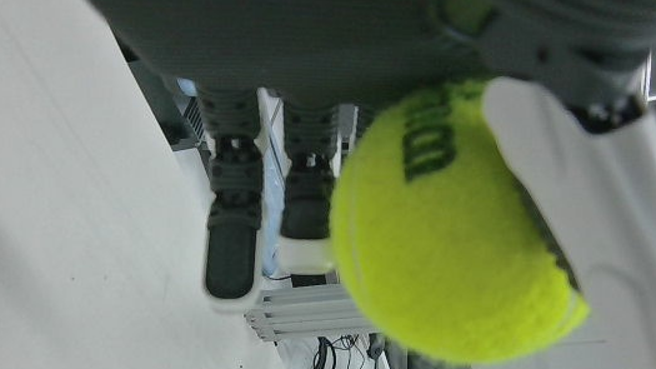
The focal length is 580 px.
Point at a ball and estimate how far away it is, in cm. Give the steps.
Location: (444, 259)
Opposite edges: (380, 115), (495, 360)
Size in the image = sqrt((495 - 380)^2 + (360 - 115)^2) = 271 px
Real size: about 5.1 cm
Distance = focal length * real size / size in the image = 580 * 5.1 / 271 = 10.9 cm
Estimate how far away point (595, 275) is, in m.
0.080
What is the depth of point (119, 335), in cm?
44.1
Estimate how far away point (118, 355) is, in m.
0.437
